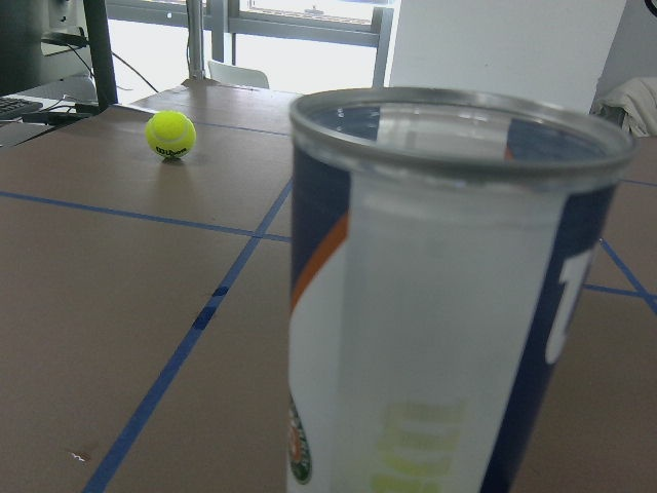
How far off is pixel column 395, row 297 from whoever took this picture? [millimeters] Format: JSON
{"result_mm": 120}

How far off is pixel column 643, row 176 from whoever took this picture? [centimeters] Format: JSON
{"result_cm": 85.7}

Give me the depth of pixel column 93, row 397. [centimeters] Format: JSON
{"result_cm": 29.7}

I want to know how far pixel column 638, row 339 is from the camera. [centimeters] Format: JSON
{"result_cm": 41.2}

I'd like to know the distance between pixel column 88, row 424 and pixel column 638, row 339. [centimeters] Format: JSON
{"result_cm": 43.1}

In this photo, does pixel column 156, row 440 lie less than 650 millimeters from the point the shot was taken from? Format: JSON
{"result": true}

